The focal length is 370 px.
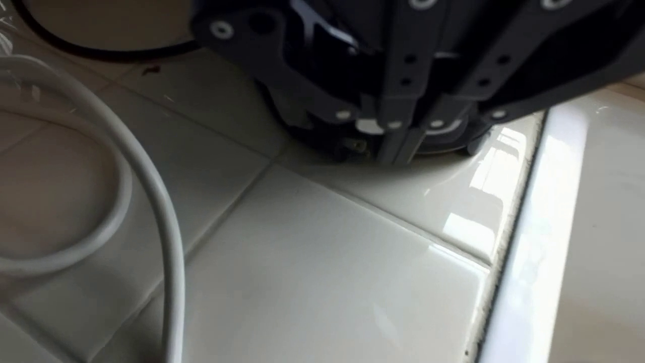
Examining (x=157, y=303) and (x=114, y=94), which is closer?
(x=157, y=303)

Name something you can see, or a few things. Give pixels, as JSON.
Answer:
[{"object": "white hose", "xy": [168, 217]}]

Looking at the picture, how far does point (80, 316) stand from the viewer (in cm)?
14.5

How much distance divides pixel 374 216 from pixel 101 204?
0.128 meters

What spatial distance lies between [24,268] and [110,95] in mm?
103

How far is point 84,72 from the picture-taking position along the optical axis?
21.8 cm

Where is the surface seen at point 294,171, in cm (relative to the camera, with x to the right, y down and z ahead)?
(-1.5, -0.6, 18.6)

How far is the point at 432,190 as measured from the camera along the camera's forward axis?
185mm

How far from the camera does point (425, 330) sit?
15.0 cm

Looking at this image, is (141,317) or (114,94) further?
(114,94)

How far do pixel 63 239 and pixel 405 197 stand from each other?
157mm

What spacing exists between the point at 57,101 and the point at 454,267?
8.65 inches

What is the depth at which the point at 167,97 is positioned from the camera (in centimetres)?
21.0

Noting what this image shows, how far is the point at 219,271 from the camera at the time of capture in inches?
6.18

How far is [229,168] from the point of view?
18.6 centimetres

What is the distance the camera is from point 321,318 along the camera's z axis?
15.0cm

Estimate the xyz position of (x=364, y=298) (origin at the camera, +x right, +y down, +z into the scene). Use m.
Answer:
(0.017, 0.048, 0.155)
